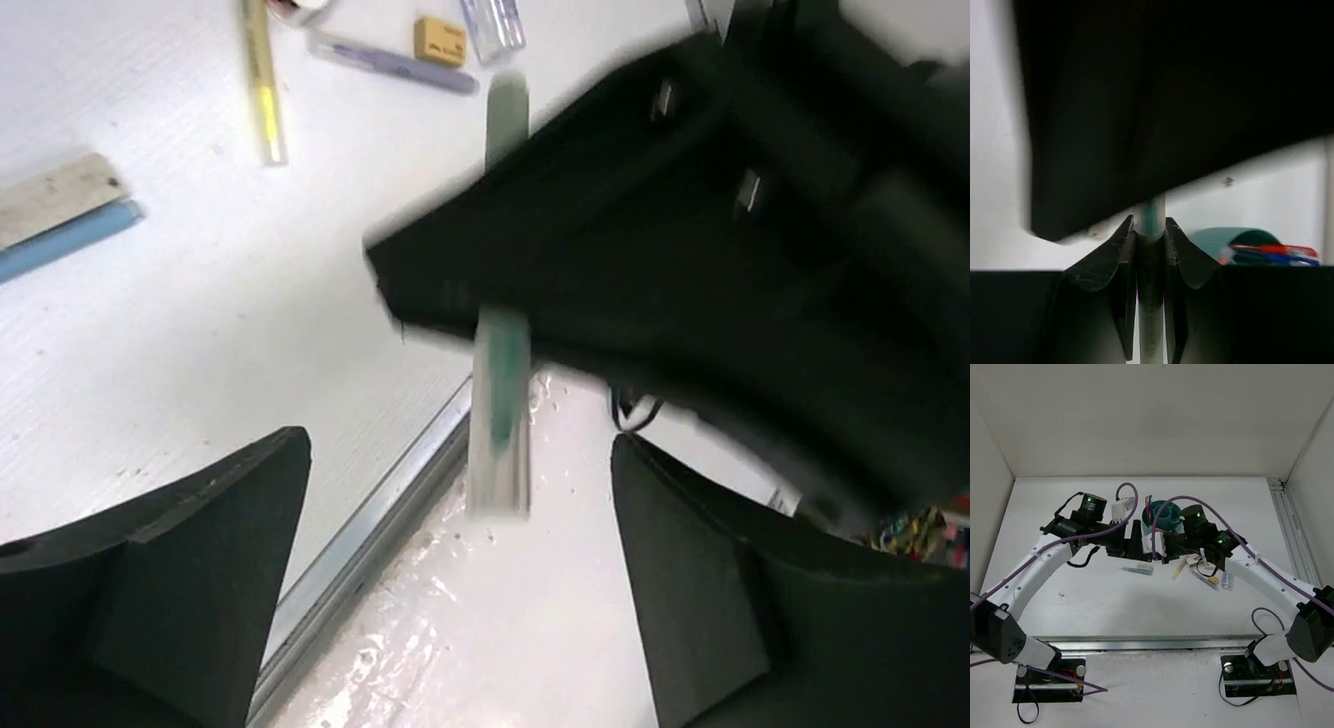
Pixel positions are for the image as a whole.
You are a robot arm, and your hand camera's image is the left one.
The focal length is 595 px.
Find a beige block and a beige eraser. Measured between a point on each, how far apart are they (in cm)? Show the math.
Beige block: at (61, 198), depth ~ 25.4 cm
Beige eraser: at (441, 37), depth ~ 36.7 cm
Offset across the image ~ 20.7 cm
Depth offset = 36.7 - 25.4 = 11.3 cm
Total distance = sqrt(offset across the image**2 + depth offset**2) = sqrt(20.7**2 + 11.3**2) = 23.6 cm
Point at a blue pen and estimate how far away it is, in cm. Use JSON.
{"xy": [68, 241], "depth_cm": 26.2}
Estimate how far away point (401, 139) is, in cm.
37.1
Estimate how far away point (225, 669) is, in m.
0.102
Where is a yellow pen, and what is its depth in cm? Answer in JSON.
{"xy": [261, 91], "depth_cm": 30.9}
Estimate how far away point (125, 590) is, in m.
0.074
